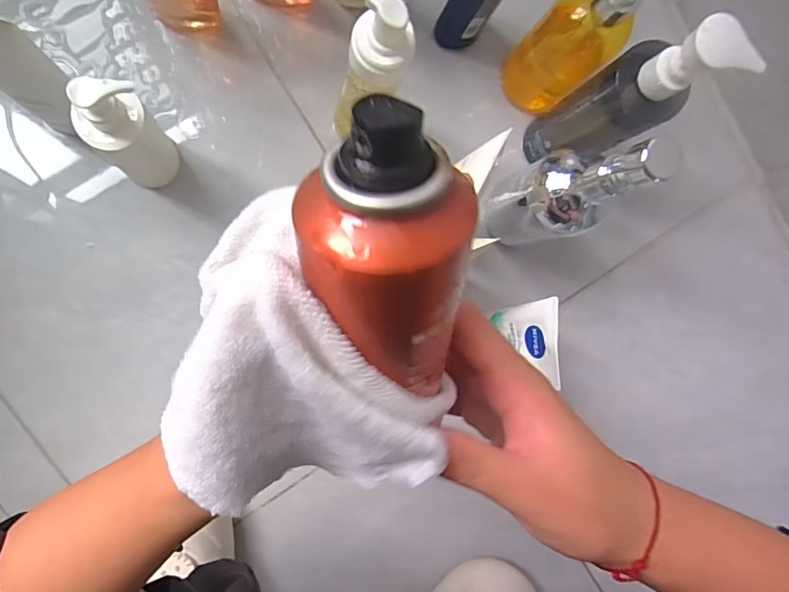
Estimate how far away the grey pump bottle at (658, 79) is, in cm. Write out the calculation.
Edge pixels: (522, 151), (748, 35)
Real size ≈ 21.3 cm
Apparent size = √((748 - 522)² + (151 - 35)²) = 254 px
Focal length ≈ 480 px
Distance from the camera = focal length · real size / apparent size = 480 · 21.3 / 254 = 40.3 cm
